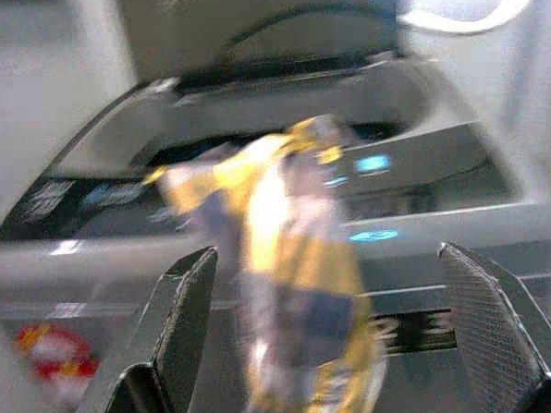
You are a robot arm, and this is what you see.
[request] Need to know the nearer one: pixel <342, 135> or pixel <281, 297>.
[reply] Pixel <281, 297>
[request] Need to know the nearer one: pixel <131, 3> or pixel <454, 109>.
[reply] Pixel <454, 109>
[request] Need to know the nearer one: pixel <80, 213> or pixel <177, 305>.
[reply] Pixel <177, 305>
